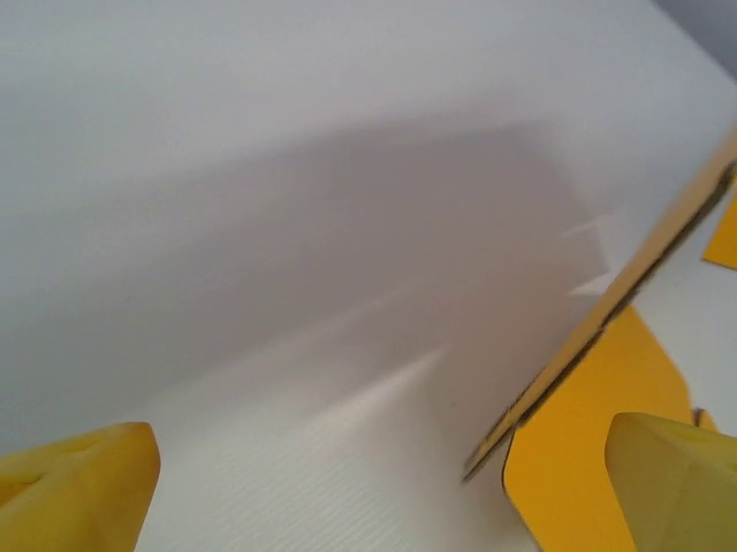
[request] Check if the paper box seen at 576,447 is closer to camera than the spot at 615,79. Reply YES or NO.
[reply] YES
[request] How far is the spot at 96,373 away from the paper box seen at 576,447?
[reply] 266 mm
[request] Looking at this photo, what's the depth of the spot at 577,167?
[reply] 409 mm
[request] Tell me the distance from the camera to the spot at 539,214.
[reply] 365 mm
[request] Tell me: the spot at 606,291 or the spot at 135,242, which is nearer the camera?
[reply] the spot at 135,242
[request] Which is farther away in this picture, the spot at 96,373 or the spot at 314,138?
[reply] the spot at 314,138
